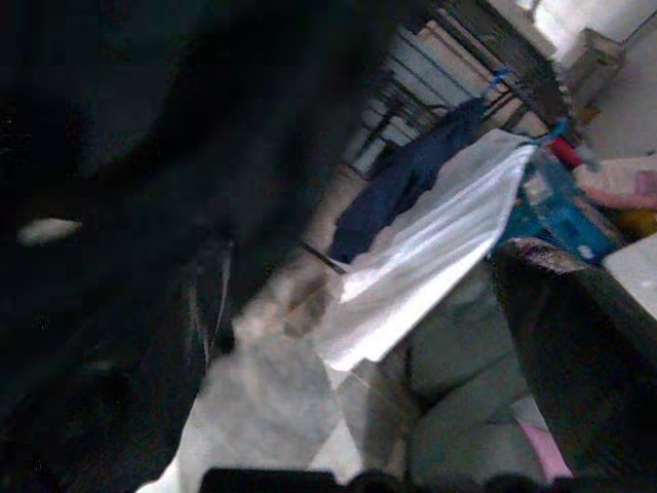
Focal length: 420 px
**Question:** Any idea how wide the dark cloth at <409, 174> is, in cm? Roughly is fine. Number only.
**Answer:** 9

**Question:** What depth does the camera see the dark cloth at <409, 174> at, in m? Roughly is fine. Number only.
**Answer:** 0.78

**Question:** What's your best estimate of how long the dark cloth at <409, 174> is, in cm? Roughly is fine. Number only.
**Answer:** 40

